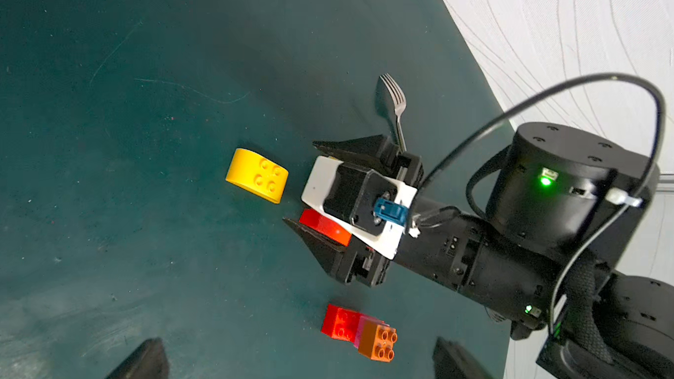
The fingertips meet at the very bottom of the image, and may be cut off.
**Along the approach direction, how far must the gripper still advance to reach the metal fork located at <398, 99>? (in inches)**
15.6in

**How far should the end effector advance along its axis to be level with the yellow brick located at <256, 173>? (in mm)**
221mm

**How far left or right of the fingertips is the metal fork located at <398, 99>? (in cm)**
right by 13.4cm

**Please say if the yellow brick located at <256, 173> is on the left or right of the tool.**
left

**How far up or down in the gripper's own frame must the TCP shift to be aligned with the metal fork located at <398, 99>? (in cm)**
down by 3.7cm

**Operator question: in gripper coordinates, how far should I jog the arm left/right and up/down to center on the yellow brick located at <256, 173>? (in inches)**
left by 1.7in, down by 2.2in

